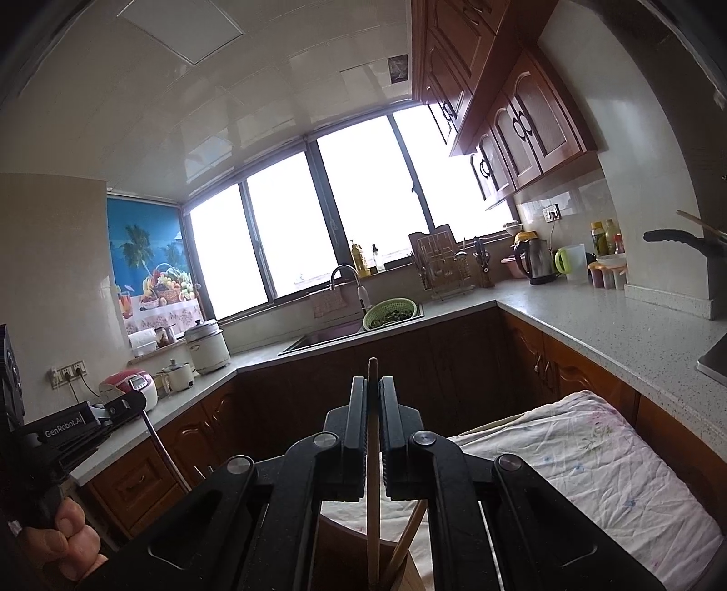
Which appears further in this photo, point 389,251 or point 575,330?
point 389,251

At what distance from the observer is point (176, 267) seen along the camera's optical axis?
193.8cm

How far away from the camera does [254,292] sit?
7.156 feet

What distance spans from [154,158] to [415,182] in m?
1.887

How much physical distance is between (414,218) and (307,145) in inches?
41.01

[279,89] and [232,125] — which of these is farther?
[232,125]

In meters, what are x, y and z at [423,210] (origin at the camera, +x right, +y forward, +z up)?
(0.383, 1.886, 0.723)

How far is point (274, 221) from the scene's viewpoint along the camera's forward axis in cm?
207.7

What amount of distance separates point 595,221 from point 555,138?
0.489 metres

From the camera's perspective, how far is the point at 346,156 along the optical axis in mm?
1916

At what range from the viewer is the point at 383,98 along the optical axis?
163.0 cm

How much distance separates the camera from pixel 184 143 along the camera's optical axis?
1295mm

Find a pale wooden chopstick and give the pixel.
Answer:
(373, 478)

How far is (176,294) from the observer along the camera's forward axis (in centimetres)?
189.3

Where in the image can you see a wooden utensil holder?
(345, 555)

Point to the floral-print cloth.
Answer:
[590,464]

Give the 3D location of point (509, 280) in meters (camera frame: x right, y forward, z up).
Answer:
(0.826, 1.507, 0.185)

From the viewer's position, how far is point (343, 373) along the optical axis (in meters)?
1.358

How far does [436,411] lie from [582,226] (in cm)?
118.8

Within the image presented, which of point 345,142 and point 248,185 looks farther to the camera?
point 248,185
